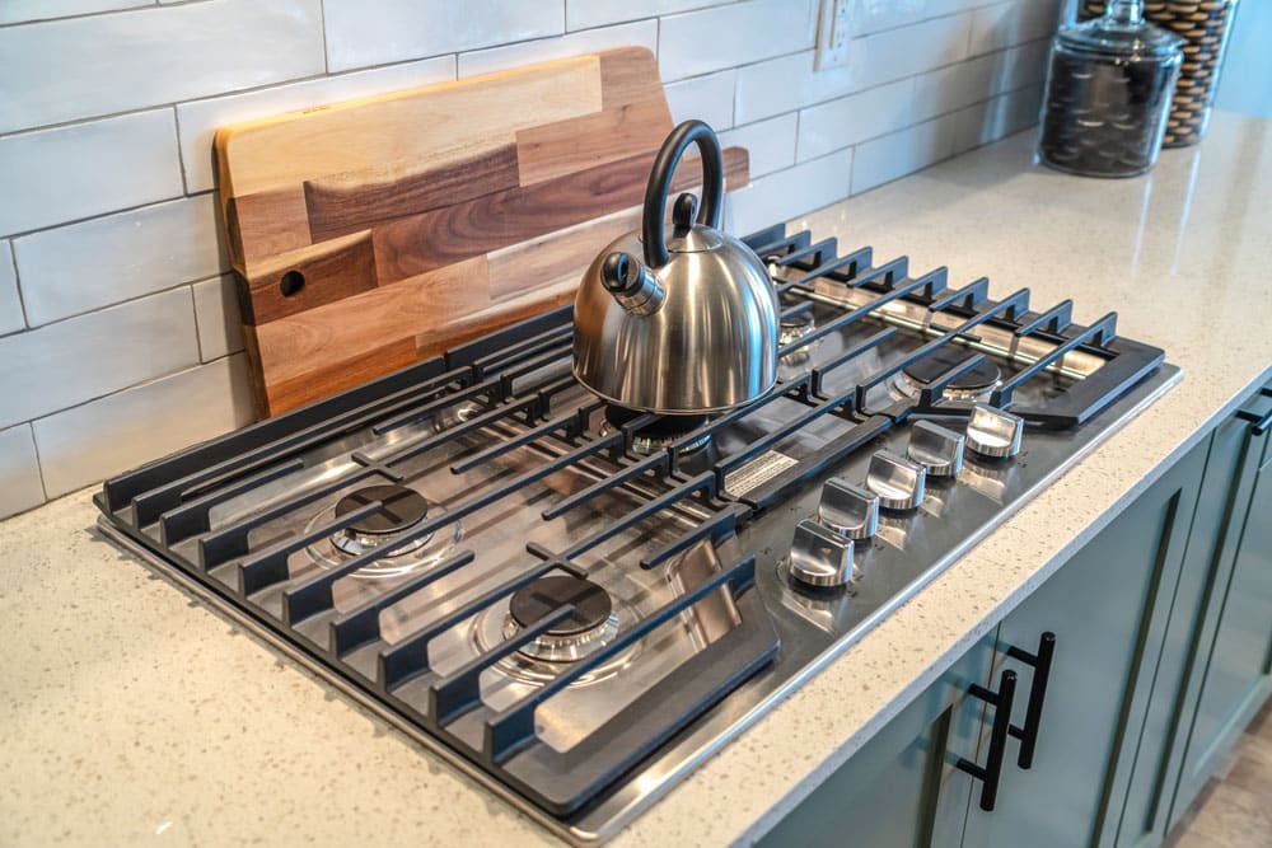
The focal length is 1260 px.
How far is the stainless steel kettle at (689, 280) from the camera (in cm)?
106.6
